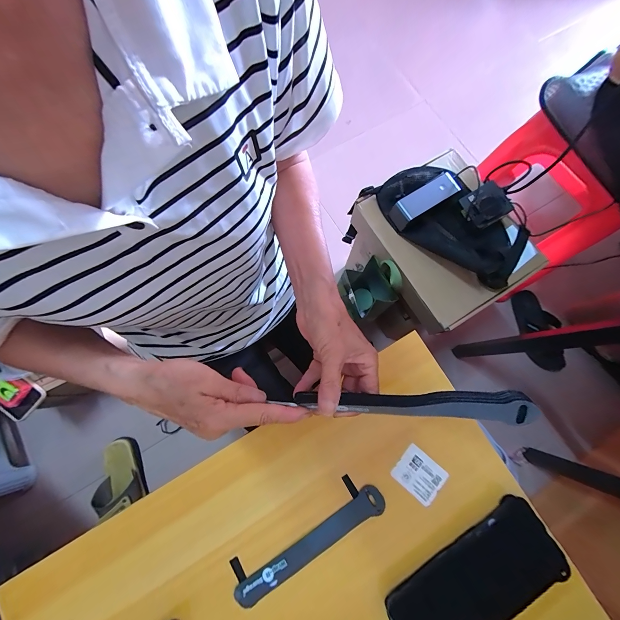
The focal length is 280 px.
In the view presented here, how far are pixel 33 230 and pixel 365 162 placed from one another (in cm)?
167.3

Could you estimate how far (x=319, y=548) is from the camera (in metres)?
0.332

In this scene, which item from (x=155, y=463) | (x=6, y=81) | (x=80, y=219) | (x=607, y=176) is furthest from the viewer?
(x=155, y=463)

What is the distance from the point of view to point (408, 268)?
22.19 inches

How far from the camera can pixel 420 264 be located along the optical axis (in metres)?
0.567

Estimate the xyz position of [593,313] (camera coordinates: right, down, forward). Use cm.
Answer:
(84.4, 0.9, 82.9)

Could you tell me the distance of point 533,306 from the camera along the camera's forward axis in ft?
2.955

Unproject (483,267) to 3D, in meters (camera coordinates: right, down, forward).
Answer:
(0.326, -0.081, 0.525)

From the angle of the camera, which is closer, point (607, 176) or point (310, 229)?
point (310, 229)

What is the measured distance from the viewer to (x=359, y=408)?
250mm

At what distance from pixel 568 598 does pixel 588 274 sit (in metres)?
0.852

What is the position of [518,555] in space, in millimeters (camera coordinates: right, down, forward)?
(244, 289, 327)

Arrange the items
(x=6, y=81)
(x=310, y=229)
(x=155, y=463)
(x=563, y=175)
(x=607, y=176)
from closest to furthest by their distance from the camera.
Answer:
(x=6, y=81) → (x=310, y=229) → (x=607, y=176) → (x=155, y=463) → (x=563, y=175)

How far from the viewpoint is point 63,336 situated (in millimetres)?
268

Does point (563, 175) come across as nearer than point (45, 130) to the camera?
No

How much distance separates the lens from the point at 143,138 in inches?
5.53

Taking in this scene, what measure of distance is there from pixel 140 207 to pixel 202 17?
107mm

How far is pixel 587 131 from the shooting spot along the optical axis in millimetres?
544

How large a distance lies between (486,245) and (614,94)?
0.306 m

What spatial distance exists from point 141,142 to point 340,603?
1.662 feet

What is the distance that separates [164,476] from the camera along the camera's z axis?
77.4cm

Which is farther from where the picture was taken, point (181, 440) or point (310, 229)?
point (181, 440)

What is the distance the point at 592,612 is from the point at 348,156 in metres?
1.771
